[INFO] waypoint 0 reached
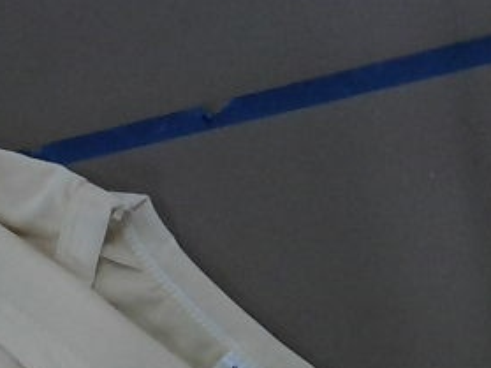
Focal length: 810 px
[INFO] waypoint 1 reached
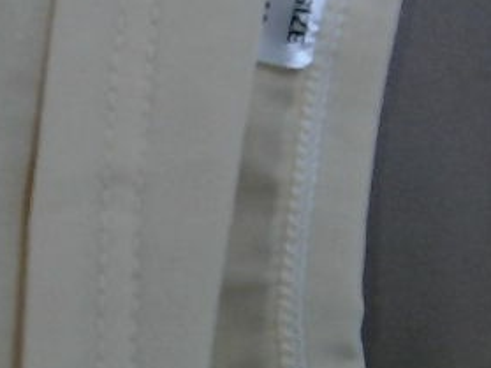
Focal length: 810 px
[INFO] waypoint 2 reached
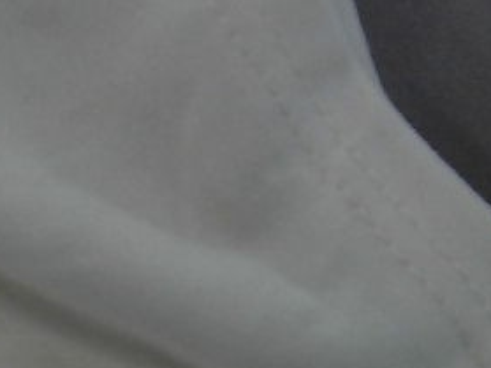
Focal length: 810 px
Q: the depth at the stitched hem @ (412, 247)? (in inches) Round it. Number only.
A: 5
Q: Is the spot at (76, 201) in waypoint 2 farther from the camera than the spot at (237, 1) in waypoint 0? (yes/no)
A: no
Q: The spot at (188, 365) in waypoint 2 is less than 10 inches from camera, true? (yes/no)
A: yes
